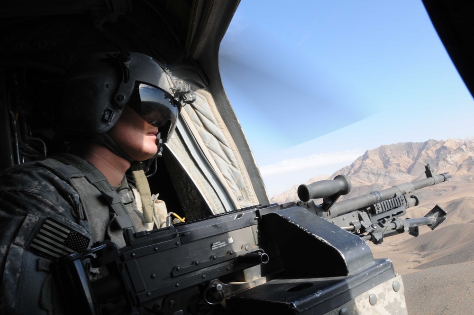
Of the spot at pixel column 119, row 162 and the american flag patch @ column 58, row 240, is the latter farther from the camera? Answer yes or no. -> no
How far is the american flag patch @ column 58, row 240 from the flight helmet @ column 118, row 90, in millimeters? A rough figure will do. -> 345
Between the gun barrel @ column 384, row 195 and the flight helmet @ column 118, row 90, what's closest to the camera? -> flight helmet
